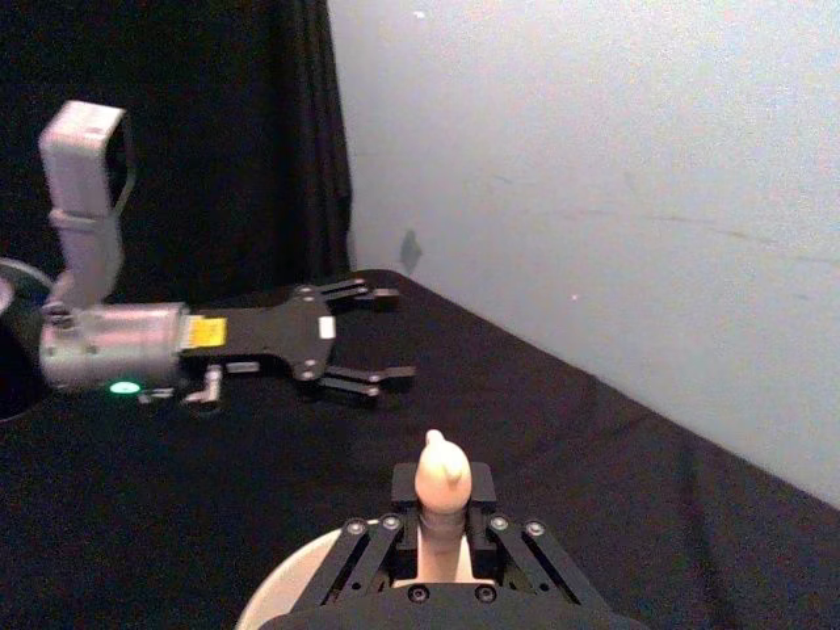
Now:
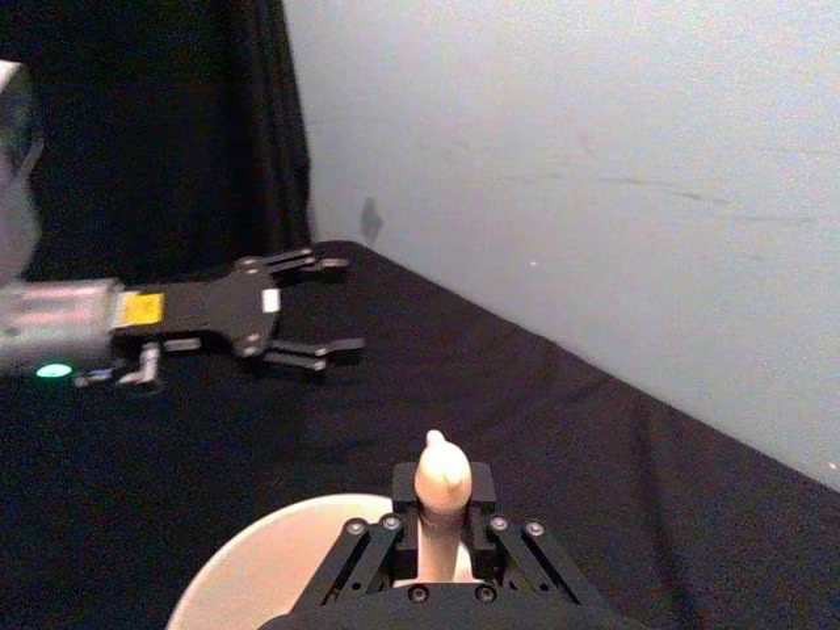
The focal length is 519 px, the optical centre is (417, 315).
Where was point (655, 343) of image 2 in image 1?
[699, 378]
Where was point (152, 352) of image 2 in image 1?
[216, 373]
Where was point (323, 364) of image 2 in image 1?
[376, 390]
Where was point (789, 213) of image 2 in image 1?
[839, 253]
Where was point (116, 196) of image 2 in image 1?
[169, 223]
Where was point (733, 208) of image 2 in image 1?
[779, 247]
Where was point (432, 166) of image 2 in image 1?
[474, 199]
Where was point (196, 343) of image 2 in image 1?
[255, 366]
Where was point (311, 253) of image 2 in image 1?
[363, 283]
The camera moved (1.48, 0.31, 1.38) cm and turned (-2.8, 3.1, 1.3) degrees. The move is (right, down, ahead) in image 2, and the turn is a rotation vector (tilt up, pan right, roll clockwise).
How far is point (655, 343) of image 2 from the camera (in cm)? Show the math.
In image 1: (699, 378)
Lens distortion: small
Corrected for the turn = (699, 378) rotated by (2.8, -3.1, -1.3) degrees = (664, 345)
Disparity in x = 664 - 655 = 9 px, too small to triangulate
Estimated depth ~ 44.0 cm
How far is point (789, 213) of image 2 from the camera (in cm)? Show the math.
In image 1: (839, 253)
Lens distortion: small
Corrected for the turn = (839, 253) rotated by (2.8, -3.1, -1.3) degrees = (795, 221)
Disparity in y = 221 - 213 = 8 px, too small to triangulate
Estimated depth ~ 33.1 cm
